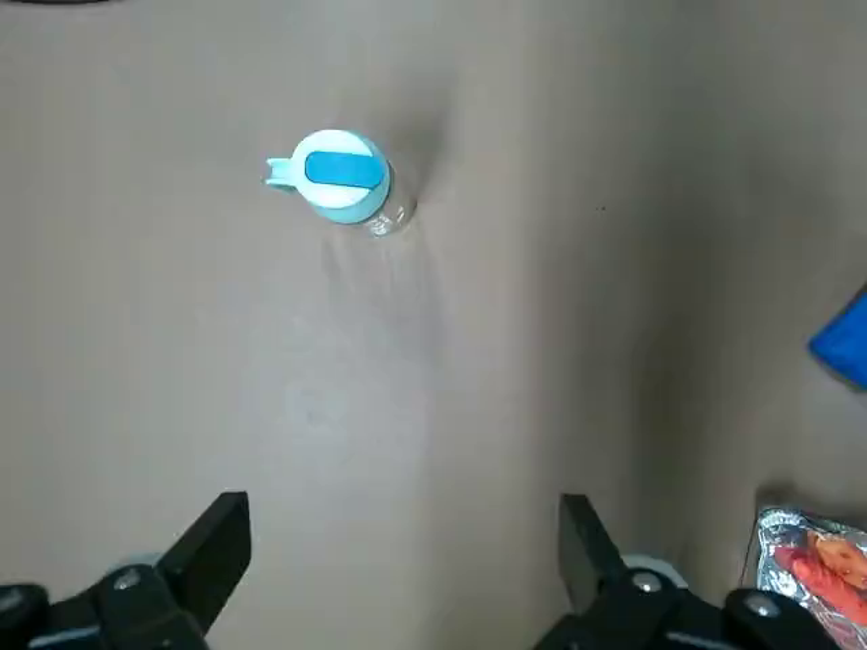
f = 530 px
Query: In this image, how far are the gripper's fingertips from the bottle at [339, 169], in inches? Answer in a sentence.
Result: Measured at the fingertips, my distance to the bottle at [339, 169] is 10.5 in.
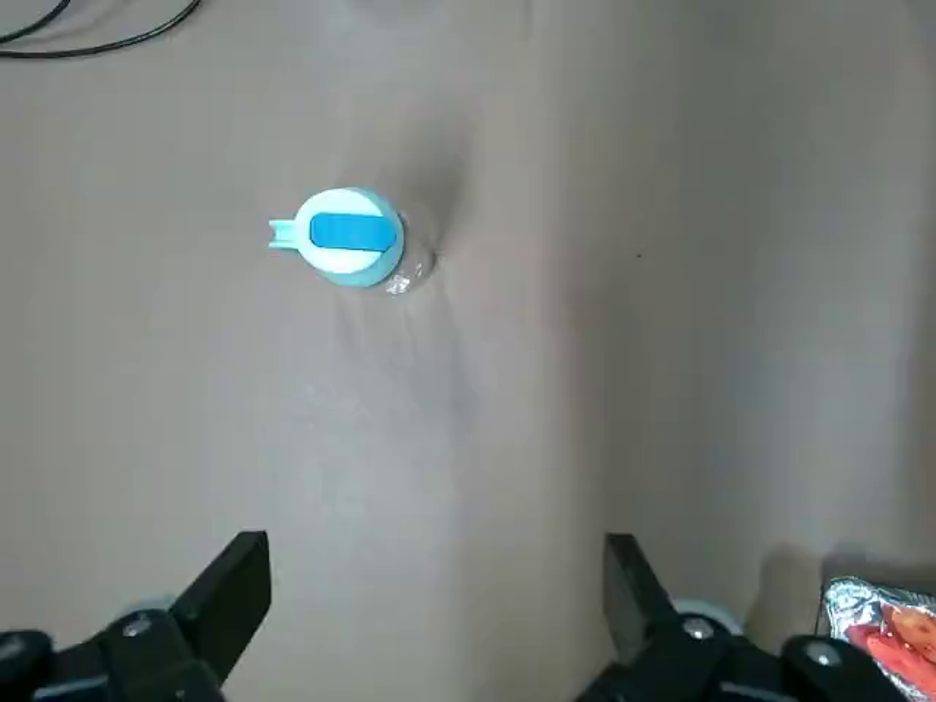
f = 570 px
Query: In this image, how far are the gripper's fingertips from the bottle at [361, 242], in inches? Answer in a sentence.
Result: Measured at the fingertips, my distance to the bottle at [361, 242] is 9.5 in.
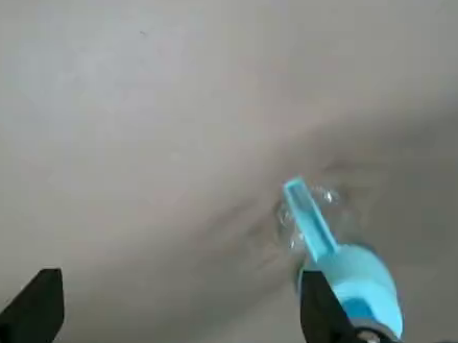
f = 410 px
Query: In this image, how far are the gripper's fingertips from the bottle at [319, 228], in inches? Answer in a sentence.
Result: Measured at the fingertips, my distance to the bottle at [319, 228] is 6.7 in.
